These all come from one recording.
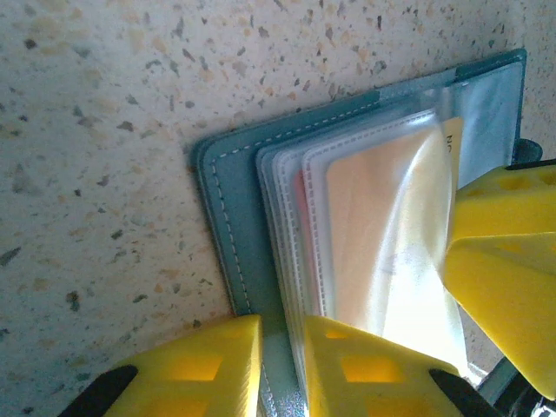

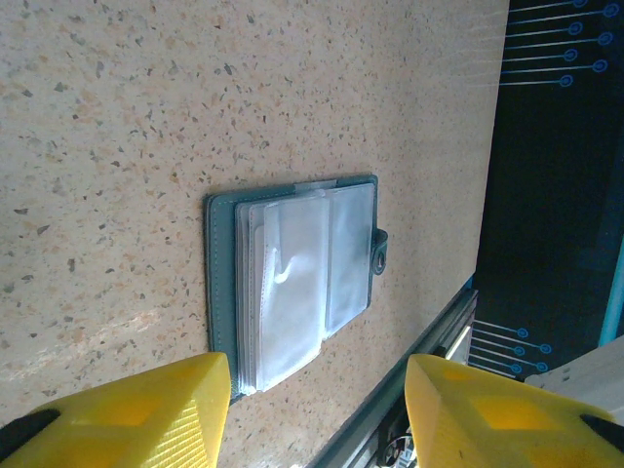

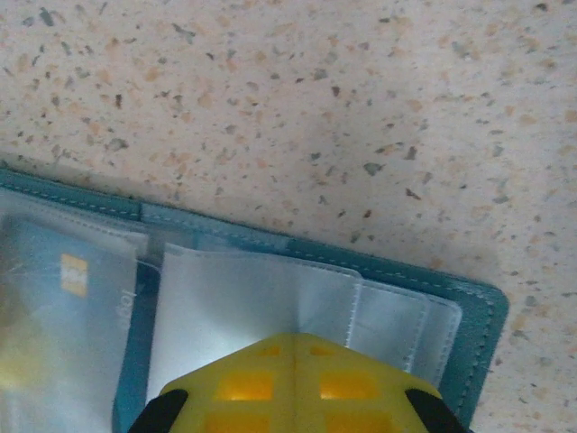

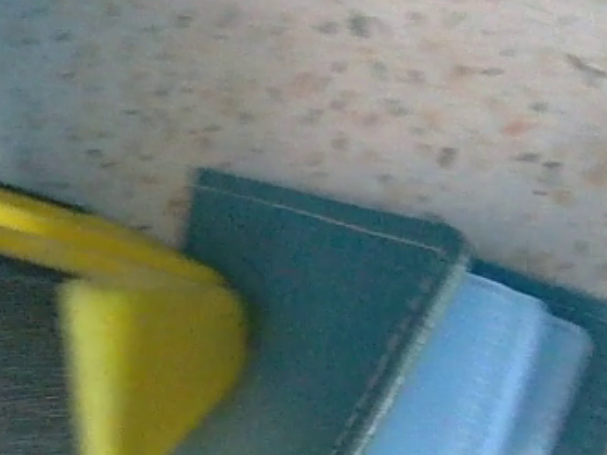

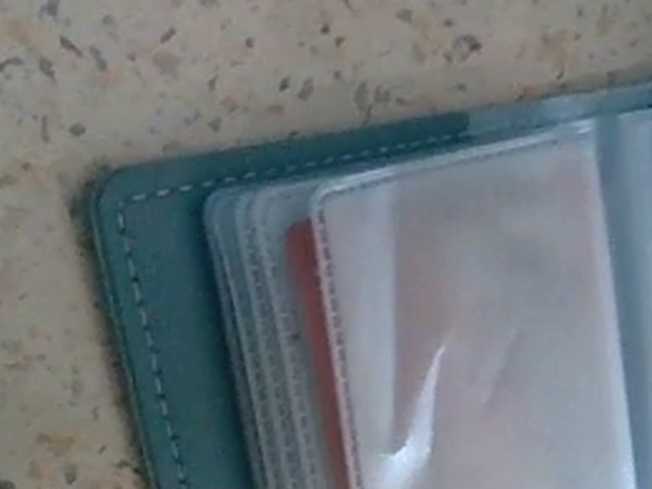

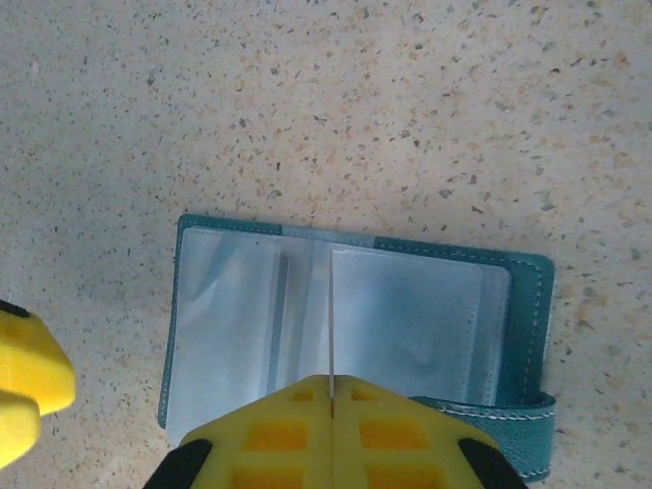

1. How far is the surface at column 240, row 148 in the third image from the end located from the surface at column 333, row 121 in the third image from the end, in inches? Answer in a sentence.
The estimated distance from the surface at column 333, row 121 in the third image from the end to the surface at column 240, row 148 in the third image from the end is 0.8 inches.
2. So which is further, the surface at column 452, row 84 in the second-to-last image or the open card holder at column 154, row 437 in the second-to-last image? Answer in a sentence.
When the surface at column 452, row 84 in the second-to-last image and the open card holder at column 154, row 437 in the second-to-last image are compared by camera distance, the farther is the surface at column 452, row 84 in the second-to-last image.
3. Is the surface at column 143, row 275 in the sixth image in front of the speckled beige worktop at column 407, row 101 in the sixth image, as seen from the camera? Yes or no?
no
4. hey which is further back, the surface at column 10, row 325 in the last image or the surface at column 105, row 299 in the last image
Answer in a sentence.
Ranking the surface at column 10, row 325 in the last image and the surface at column 105, row 299 in the last image by depth, the farther comes out as the surface at column 105, row 299 in the last image.
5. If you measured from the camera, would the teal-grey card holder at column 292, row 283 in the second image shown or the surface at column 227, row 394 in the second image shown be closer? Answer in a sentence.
Of the two, the teal-grey card holder at column 292, row 283 in the second image shown and the surface at column 227, row 394 in the second image shown, the one nearest the camera is the surface at column 227, row 394 in the second image shown.
